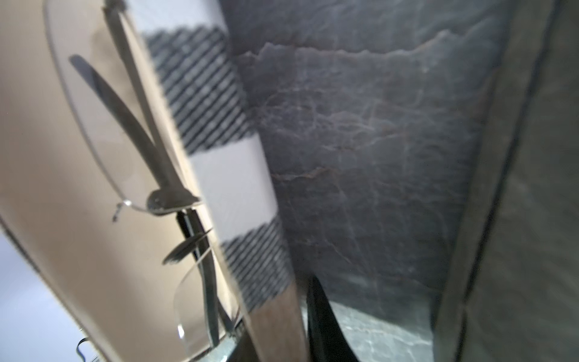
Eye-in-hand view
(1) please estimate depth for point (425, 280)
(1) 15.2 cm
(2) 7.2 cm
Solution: 2
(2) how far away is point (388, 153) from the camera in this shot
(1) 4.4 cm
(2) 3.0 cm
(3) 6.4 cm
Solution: 3
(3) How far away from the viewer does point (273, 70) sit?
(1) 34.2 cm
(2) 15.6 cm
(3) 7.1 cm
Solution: 3
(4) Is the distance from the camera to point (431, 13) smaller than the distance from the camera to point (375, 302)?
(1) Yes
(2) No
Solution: 1
